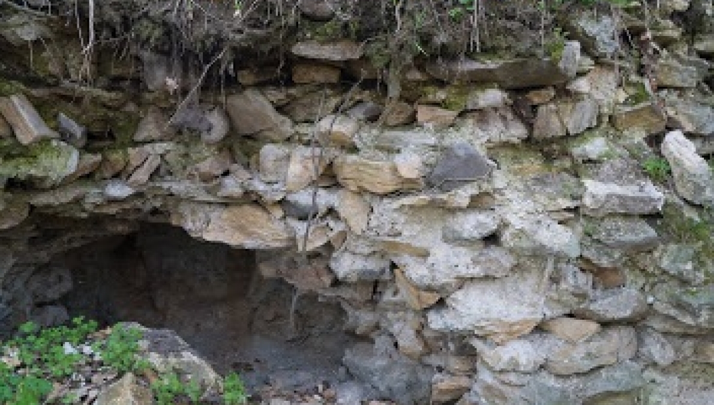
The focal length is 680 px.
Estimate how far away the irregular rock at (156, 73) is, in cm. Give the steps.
Opposite edges: (150, 51), (157, 90)
True size ≈ 16.9 cm
Apparent size = sqrt((157 - 150)^2 + (90 - 51)^2) = 40 px
Depth = focal length * true size / apparent size = 680 * 16.9 / 40 = 287.3 cm
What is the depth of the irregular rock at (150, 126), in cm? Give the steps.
Opposite edges: (134, 132), (174, 132)
True size ≈ 17.6 cm
Apparent size = 174 - 134 = 40 px
Depth = focal length * true size / apparent size = 680 * 17.6 / 40 = 299.2 cm
